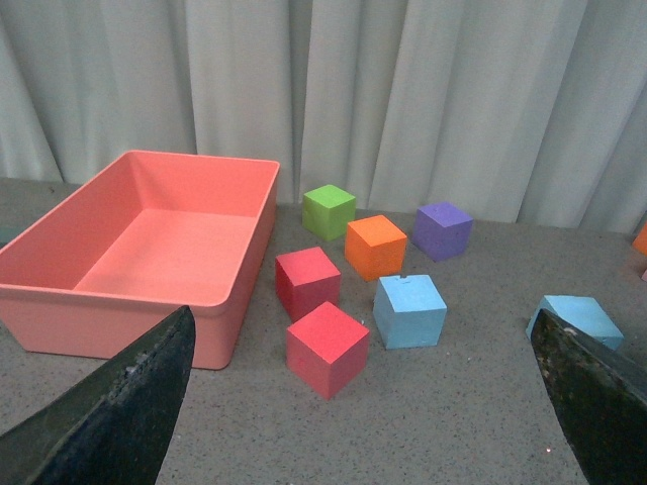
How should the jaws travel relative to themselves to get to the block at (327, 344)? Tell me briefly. Approximately 0.006 m to the left, 0.204 m down and 0.209 m forward.
